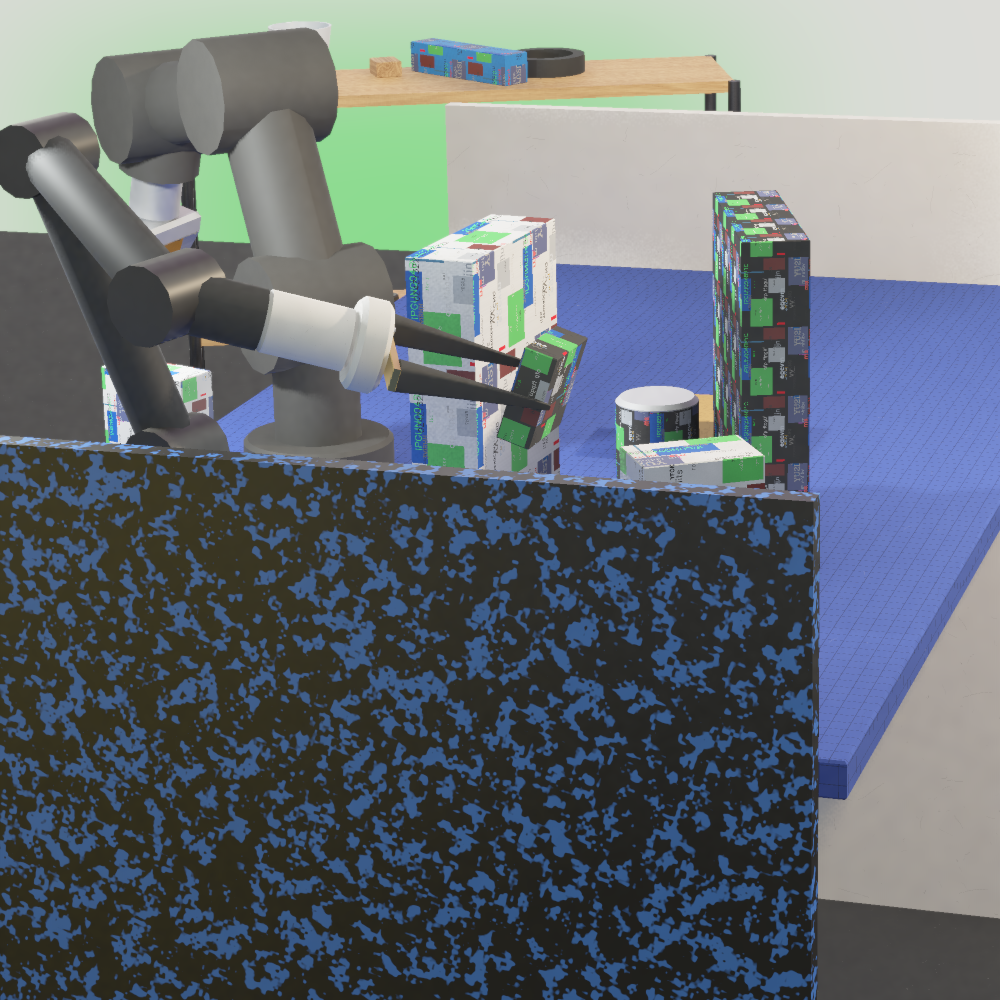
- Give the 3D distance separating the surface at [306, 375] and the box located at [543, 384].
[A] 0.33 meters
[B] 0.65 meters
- B
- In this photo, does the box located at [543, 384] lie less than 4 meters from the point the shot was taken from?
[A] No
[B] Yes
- B
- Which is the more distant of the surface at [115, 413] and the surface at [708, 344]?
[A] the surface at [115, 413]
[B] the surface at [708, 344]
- B
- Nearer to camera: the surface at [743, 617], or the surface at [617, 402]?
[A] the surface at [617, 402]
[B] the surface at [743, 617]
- B
